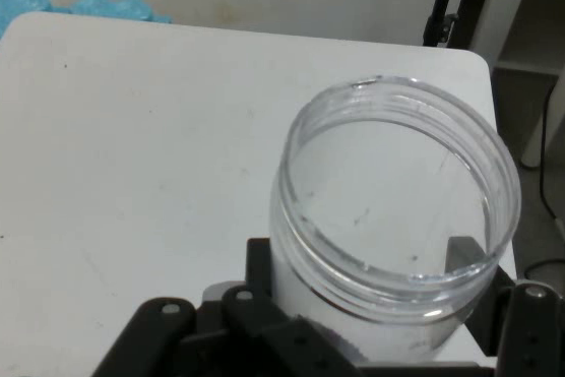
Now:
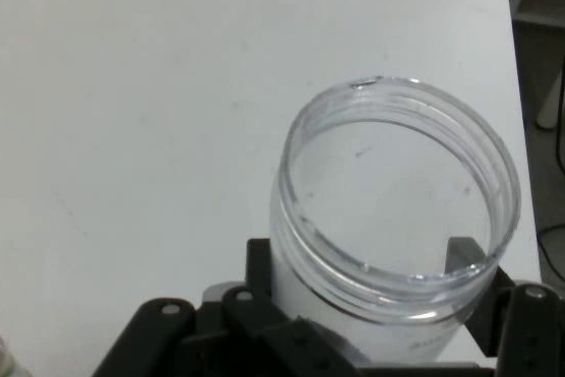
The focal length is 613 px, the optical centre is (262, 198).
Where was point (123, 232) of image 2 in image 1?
[149, 294]
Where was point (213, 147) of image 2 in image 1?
[227, 212]
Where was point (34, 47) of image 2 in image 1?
[60, 121]
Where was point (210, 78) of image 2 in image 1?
[222, 147]
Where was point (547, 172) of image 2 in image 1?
[532, 210]
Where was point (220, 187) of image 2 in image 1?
[234, 250]
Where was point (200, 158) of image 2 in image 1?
[216, 222]
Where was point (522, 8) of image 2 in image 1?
[503, 56]
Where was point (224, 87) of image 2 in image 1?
[234, 156]
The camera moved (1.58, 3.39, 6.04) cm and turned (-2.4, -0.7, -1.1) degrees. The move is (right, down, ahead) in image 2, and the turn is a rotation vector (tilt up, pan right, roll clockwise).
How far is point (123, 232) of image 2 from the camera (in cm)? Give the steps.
In image 1: (149, 294)
Lens distortion: small
Corrected for the turn = (149, 294) rotated by (2.4, 0.7, 1.1) degrees = (156, 266)
Shift in y = 266 - 232 = 34 px
Pixels from centre = 266 - 198 = 68 px
Depth = (focal length * move down - pixels from centre * move ahead) / shift = (613 * 3.39 - 68 * 6.04) / 34 = (2078.07 - 410.72) / 34 = 1667.35 / 34 = 49.0 cm
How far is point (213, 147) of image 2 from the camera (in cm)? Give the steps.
In image 1: (227, 212)
Lens distortion: small
Corrected for the turn = (227, 212) rotated by (2.4, 0.7, 1.1) degrees = (234, 186)
Shift in y = 186 - 147 = 39 px
Pixels from centre = 186 - 198 = -12 px
Depth = (focal length * move down - pixels from centre * move ahead) / shift = (613 * 3.39 - (-12) * 6.04) / 39 = (2078.07 - (-72.48)) / 39 = 2150.55 / 39 = 55.1 cm
